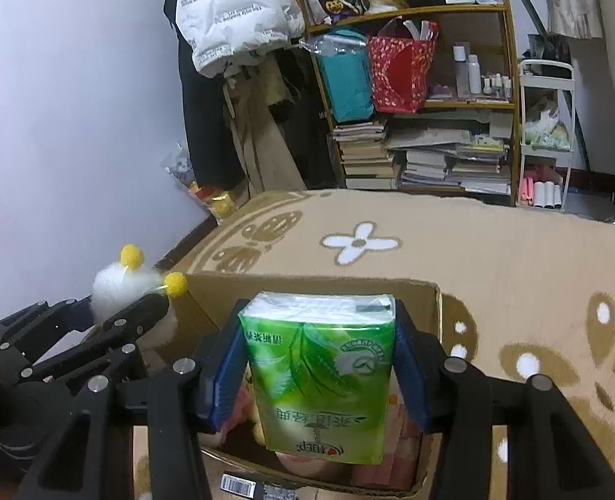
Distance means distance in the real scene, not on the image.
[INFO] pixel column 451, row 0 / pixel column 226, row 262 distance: 0.956 m.
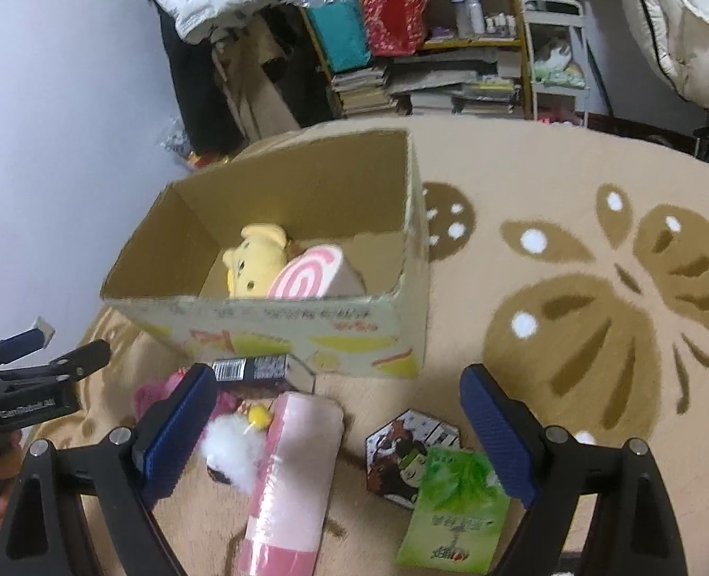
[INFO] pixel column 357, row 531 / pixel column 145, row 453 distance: 0.171 m.
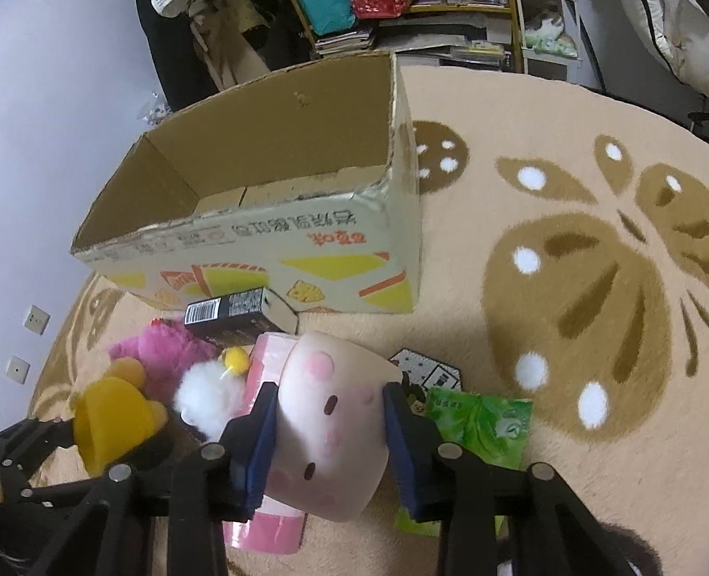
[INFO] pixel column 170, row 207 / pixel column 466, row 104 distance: 0.346 m.
